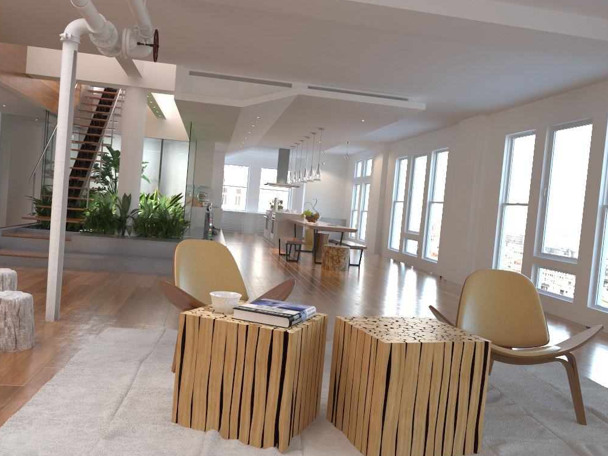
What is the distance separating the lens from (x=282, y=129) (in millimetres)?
10734

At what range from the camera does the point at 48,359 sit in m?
3.19

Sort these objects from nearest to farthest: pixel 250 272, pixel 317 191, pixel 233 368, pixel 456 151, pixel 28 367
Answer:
pixel 233 368, pixel 28 367, pixel 250 272, pixel 456 151, pixel 317 191

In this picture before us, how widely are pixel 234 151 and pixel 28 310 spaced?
11462 mm

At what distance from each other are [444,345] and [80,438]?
1.58m

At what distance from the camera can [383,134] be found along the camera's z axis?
37.8ft

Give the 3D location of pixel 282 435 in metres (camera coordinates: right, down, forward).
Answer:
(-0.09, 0.87, 2.24)

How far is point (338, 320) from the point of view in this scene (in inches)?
103

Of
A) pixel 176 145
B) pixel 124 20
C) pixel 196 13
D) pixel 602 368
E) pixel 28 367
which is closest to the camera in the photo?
pixel 28 367

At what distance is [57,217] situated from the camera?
13.2ft

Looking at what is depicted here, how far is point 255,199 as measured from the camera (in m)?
17.1

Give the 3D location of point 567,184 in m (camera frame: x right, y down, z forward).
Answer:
(3.21, -0.53, 6.54)

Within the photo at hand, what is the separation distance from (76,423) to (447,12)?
379 centimetres

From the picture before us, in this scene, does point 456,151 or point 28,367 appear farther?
point 456,151

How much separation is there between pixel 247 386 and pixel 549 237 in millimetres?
5637

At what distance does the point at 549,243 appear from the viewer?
22.3 feet

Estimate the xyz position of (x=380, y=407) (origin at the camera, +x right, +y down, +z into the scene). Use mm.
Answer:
(316, 743, 2211)

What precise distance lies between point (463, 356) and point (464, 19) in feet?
9.73

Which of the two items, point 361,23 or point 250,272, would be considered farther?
point 250,272

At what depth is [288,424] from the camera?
7.49 feet

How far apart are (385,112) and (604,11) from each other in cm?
386

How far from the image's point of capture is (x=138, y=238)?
7694mm

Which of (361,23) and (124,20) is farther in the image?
(124,20)
